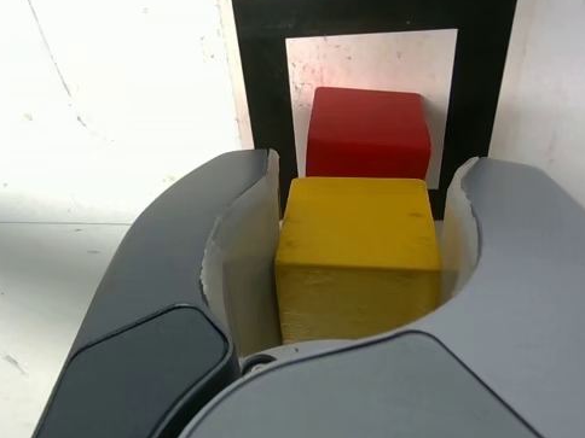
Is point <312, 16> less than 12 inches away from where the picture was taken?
yes
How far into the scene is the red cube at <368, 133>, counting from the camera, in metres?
Its depth is about 0.159 metres.
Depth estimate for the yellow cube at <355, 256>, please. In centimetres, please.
The camera is 11.5 centimetres from the yellow cube at <355, 256>.
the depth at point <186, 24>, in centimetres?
It's 17.3 centimetres away.
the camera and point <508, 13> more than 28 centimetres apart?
no
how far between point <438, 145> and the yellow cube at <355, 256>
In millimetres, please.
About 101 millimetres.
